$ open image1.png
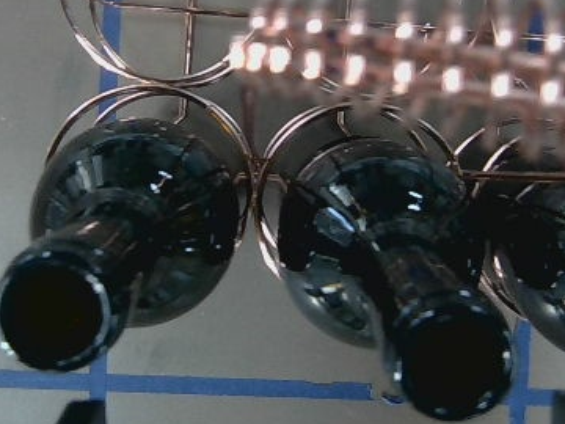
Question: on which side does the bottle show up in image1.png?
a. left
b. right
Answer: a

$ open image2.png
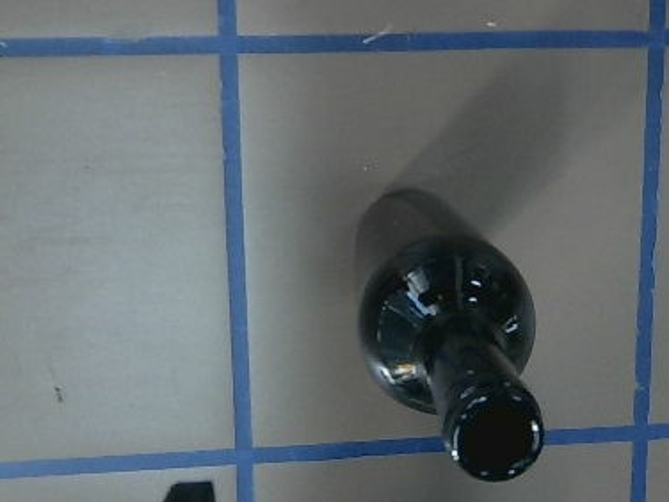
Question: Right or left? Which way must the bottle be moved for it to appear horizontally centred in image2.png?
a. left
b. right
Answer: a

